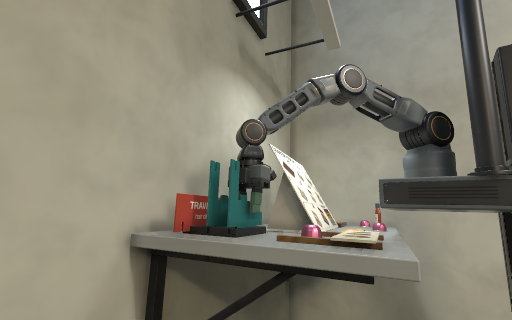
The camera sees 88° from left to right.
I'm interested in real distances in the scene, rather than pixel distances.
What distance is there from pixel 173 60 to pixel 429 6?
147.6 cm

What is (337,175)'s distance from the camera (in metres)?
1.490

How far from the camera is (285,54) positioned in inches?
65.36

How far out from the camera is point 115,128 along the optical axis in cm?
57.2

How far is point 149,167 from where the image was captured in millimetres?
649

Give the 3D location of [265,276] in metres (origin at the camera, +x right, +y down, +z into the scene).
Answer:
(0.044, 0.535, 1.219)

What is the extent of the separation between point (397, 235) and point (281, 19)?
1.397m

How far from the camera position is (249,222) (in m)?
0.656

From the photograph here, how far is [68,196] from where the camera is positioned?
18.88 inches

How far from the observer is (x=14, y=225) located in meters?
0.408

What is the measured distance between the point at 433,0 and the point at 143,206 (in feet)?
5.799

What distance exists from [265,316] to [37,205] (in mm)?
1066

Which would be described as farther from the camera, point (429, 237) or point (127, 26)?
point (429, 237)

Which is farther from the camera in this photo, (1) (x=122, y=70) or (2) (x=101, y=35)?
(1) (x=122, y=70)

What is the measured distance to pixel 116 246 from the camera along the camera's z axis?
0.559 meters

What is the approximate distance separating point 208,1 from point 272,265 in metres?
0.879

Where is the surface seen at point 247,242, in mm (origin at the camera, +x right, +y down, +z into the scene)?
(-16, 152, 489)

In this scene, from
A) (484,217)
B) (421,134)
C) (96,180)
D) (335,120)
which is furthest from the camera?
(335,120)

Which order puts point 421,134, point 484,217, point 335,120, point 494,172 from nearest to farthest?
point 494,172 < point 421,134 < point 484,217 < point 335,120

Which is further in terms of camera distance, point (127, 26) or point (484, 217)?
point (484, 217)

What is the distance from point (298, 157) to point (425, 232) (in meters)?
0.743

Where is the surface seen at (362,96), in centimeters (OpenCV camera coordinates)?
(31.2, -18.6, 77.8)

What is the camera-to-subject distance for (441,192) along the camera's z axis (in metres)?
0.640
